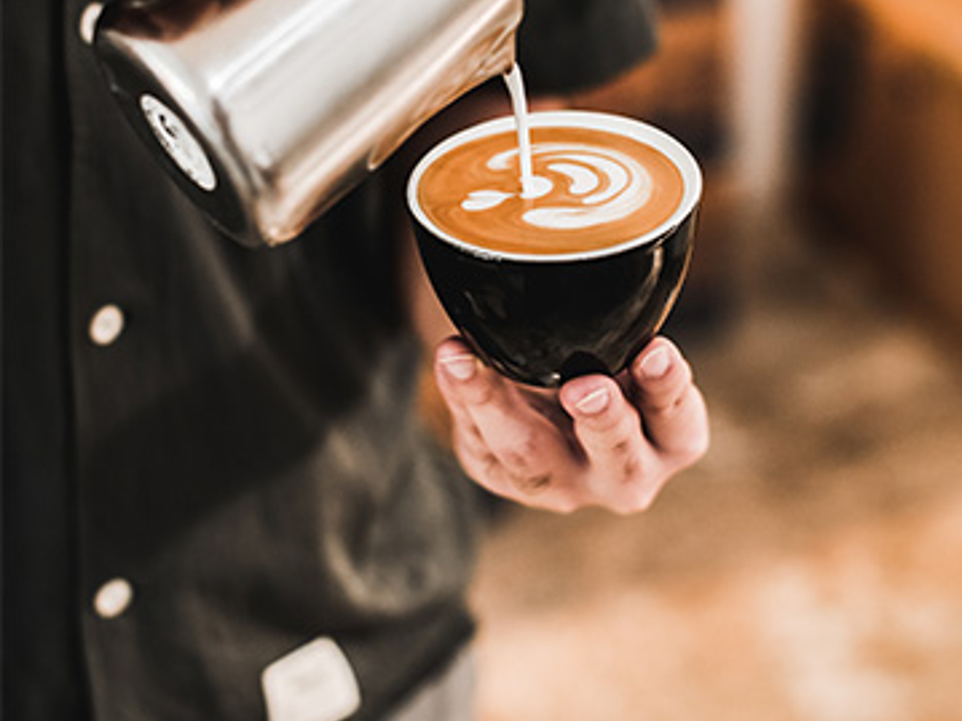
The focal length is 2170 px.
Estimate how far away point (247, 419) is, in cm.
94.1
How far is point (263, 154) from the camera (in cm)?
68.3
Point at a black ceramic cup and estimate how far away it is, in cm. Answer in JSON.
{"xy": [561, 285], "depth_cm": 72.2}
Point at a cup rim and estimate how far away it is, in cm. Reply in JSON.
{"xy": [577, 121], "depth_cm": 82.1}
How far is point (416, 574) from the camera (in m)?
1.014
